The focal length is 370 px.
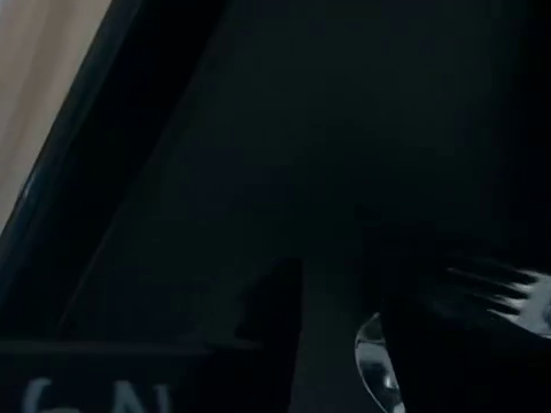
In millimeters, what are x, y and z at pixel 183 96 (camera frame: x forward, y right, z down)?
(135, -32, -39)

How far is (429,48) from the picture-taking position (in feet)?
0.38

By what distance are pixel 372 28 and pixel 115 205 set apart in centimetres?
11.5

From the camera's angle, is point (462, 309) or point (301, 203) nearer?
point (462, 309)

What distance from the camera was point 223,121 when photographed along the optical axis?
0.13 metres

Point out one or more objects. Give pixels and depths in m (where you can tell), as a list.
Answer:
- spoon [374, 366]: 0.123 m
- fork [537, 301]

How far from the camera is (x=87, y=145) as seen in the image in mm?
134

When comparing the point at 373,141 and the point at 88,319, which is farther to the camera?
the point at 88,319

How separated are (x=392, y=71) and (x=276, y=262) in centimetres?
7.9

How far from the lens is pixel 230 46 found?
0.13 meters

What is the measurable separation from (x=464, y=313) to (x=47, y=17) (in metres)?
0.17

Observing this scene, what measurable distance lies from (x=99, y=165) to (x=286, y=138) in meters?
0.07

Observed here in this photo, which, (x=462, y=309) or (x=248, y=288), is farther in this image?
(x=248, y=288)

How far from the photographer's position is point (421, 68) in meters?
0.12

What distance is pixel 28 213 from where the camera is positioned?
13.8 cm

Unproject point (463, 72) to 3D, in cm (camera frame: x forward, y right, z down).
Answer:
(11.4, 6.0, -4.3)

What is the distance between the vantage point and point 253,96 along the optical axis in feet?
0.43

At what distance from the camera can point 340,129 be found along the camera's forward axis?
128mm
